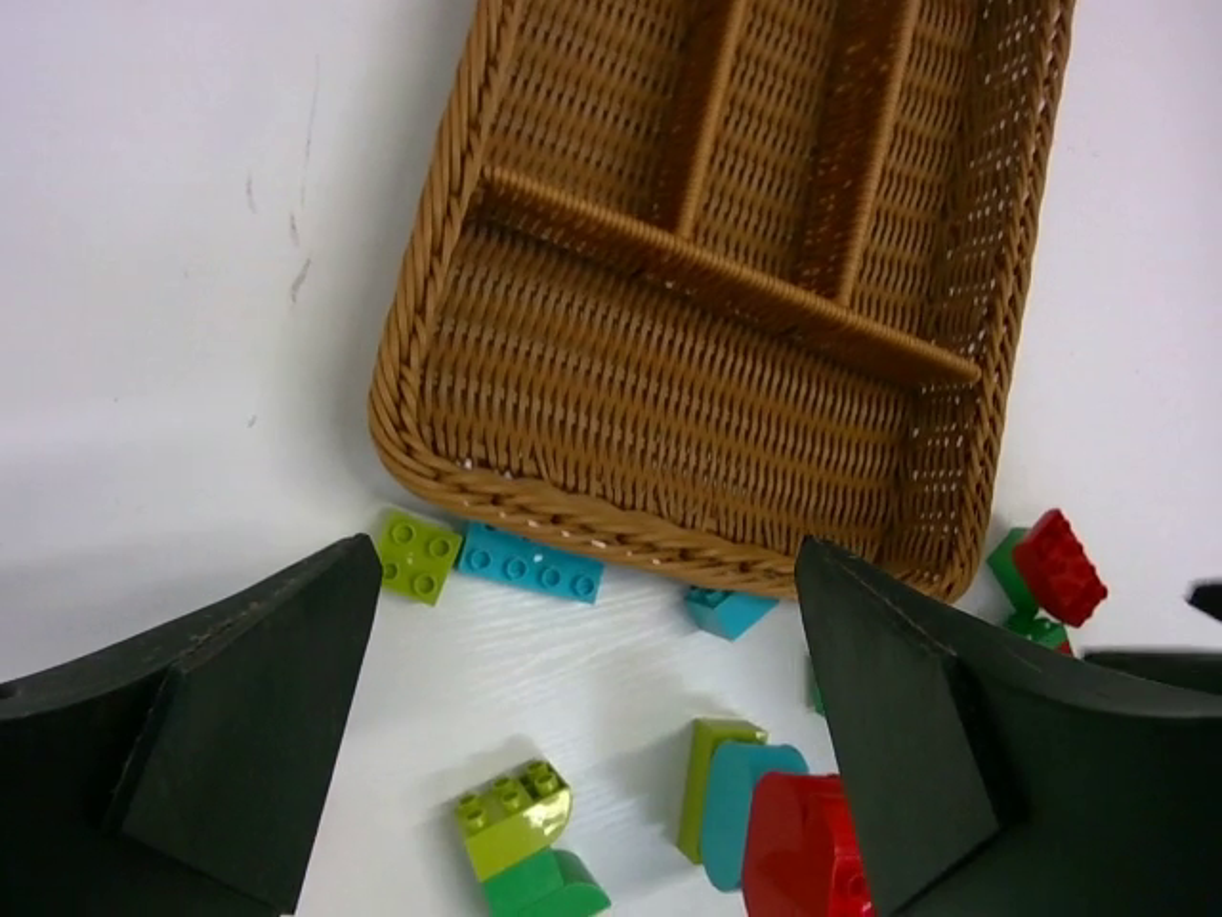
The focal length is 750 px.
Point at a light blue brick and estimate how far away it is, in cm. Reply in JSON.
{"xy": [739, 765], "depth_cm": 33.1}
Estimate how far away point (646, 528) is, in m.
0.302
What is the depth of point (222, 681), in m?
0.090
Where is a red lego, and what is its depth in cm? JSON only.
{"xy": [1058, 574], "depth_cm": 41.6}
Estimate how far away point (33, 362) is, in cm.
27.4
